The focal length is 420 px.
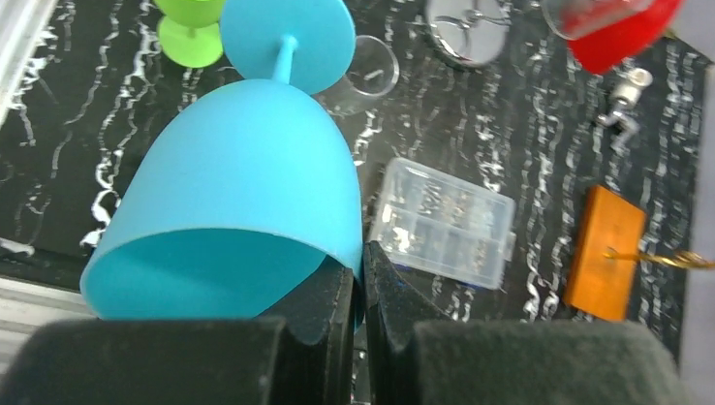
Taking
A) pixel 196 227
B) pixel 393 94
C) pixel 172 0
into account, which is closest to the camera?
pixel 196 227

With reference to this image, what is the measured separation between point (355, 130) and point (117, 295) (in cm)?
47.5

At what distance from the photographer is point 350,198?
13.1cm

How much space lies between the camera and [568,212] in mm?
701

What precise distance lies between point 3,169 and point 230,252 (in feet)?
1.421

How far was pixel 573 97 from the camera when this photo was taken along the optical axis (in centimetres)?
72.9

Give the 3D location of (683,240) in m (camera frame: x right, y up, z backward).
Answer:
(0.641, -0.075, -0.803)

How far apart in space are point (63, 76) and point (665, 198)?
0.988 metres

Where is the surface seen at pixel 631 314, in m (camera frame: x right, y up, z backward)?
(0.487, -0.199, -0.730)

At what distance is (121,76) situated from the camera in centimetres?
47.8

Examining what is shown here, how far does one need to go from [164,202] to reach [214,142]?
0.023m

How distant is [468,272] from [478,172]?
0.161 m

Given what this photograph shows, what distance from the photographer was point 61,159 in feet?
1.479

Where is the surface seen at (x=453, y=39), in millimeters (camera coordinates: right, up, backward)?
(146, 247, -627)

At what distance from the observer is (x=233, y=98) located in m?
0.136

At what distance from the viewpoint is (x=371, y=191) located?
57.5 cm

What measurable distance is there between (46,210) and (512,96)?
2.144 ft

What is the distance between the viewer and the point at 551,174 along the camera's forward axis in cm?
69.5

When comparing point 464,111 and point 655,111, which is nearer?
point 464,111

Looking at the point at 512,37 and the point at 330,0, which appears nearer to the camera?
the point at 330,0

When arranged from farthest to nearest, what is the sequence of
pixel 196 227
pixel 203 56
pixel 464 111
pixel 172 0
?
pixel 464 111 > pixel 203 56 > pixel 172 0 > pixel 196 227

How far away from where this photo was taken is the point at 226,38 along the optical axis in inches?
9.16

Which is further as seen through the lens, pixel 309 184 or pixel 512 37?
pixel 512 37
